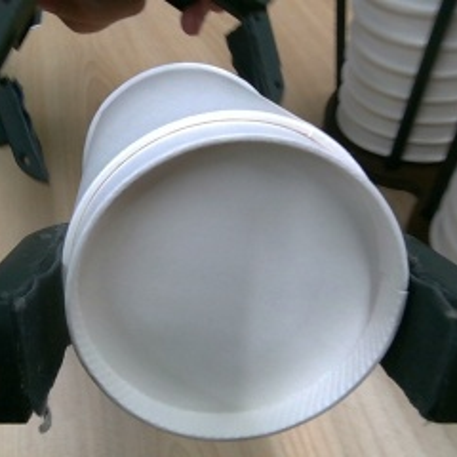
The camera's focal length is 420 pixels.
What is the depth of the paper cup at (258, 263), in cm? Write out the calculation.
True size: about 6.4 cm
Opposite edges: (71, 224), (405, 294)
Apparent size = sqrt((405 - 71)^2 + (294 - 224)^2) = 341 px
Distance from the camera = focal length * true size / apparent size = 420 * 6.4 / 341 = 7.9 cm
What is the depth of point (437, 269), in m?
0.08
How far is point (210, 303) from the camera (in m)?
0.08
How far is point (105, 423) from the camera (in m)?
0.20
